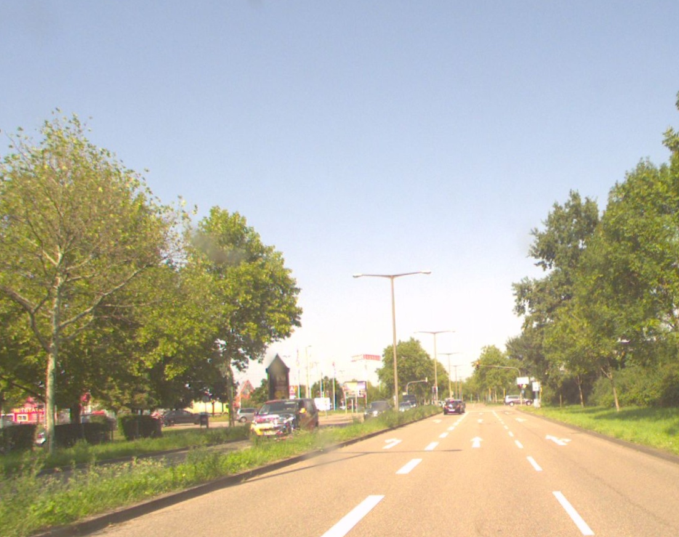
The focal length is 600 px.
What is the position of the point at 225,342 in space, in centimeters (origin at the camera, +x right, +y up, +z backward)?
(-651, -444, -3810)

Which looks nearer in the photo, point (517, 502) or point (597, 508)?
point (597, 508)

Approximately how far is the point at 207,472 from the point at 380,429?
17864mm

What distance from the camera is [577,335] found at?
34.4 meters

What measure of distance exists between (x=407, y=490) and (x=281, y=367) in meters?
36.2

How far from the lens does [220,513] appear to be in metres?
8.42

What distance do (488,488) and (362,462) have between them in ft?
18.7

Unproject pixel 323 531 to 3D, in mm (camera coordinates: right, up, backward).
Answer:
(-214, -3034, -6881)

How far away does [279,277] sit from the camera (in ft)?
120

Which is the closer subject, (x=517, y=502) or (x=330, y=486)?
(x=517, y=502)

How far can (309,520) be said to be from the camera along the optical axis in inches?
296

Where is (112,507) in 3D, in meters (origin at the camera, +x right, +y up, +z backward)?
(-2.99, -3.17, -8.45)

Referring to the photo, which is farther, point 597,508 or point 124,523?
point 124,523

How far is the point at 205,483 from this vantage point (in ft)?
34.7

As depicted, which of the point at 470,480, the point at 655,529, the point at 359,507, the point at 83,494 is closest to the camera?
the point at 655,529

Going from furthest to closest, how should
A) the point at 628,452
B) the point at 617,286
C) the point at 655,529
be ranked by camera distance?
the point at 617,286, the point at 628,452, the point at 655,529

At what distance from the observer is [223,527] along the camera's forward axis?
24.4 ft

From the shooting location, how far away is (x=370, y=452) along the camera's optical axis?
17481mm

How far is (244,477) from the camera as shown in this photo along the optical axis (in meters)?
12.1

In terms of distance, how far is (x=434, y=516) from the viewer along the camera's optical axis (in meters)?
7.24

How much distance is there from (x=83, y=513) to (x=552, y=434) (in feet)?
62.5

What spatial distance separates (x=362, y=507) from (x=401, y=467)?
206 inches

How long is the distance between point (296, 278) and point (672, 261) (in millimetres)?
26267
